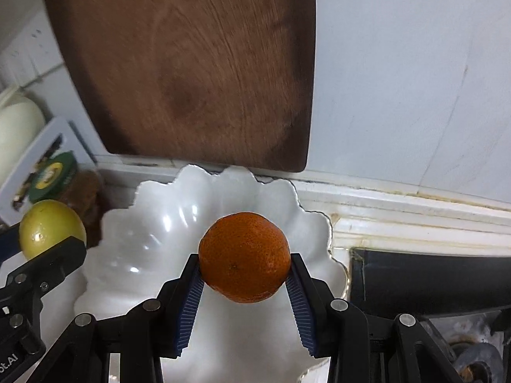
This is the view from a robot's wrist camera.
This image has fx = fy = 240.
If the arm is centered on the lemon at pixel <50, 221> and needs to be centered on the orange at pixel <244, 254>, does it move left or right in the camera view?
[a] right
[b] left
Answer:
[a]
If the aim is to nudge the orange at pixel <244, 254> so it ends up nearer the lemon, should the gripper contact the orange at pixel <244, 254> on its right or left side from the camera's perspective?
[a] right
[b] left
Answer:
[a]
